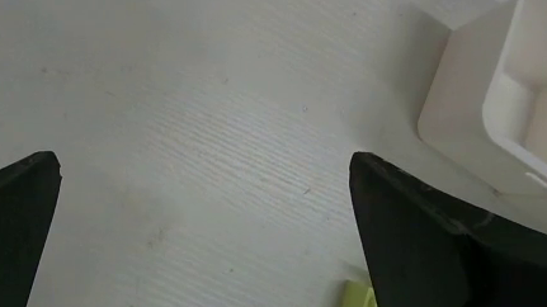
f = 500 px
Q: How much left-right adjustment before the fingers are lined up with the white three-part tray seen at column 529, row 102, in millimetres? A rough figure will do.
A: Right: 206 mm
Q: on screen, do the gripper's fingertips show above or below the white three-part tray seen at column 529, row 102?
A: Below
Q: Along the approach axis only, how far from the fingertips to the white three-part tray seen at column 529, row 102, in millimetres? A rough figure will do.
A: About 128 mm
